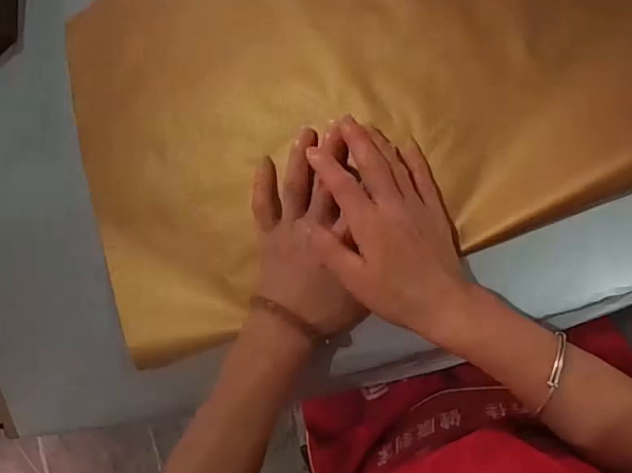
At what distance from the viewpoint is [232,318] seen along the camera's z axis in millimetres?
372

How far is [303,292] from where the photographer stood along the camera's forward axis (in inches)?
13.76

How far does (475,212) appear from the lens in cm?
34.4

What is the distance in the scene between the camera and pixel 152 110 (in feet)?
1.349

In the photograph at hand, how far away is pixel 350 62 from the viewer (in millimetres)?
369

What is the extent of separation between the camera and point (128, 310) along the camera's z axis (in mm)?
398

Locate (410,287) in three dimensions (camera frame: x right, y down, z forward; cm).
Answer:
(5.8, 3.2, 30.5)

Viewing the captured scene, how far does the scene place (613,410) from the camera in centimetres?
24.9

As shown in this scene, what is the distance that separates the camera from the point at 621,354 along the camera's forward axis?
0.395 metres

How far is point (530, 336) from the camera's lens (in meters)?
0.287
